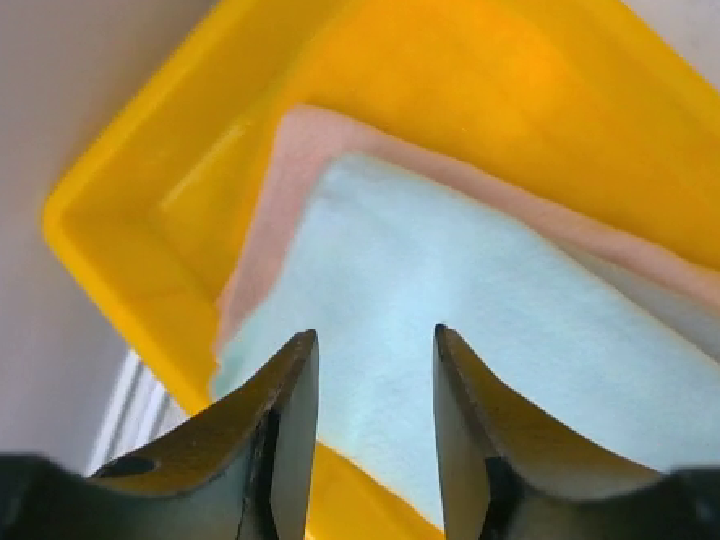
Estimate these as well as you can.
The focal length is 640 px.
What side-to-side motion aligns the claw with the folded mint towel at x=534, y=364?
6.4 cm to the right.
Tell me the sideways distance I'd have to cover to line up with the yellow tray at x=162, y=137.
10.1 cm to the left.
Quick sanity check: is the pink towel at x=278, y=185 closer than 10 cm to the end effector tips?
No.
